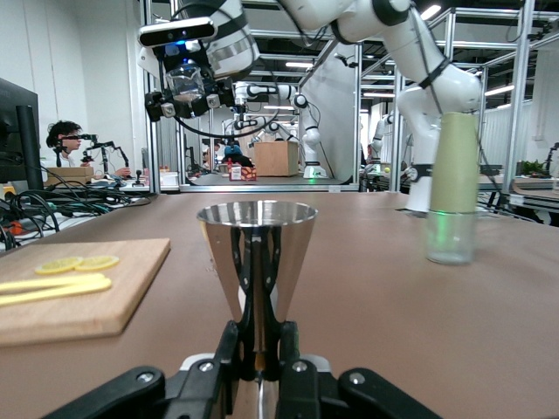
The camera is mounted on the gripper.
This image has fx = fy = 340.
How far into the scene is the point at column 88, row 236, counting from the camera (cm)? ~74.6 cm.
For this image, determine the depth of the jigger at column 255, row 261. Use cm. ~11.6 cm.
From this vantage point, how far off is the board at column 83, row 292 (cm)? ~36.7 cm.
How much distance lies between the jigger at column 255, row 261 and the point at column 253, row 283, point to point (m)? ~0.009 m.
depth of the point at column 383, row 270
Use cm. ~50.5 cm.
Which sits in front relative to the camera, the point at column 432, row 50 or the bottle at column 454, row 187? The bottle at column 454, row 187.
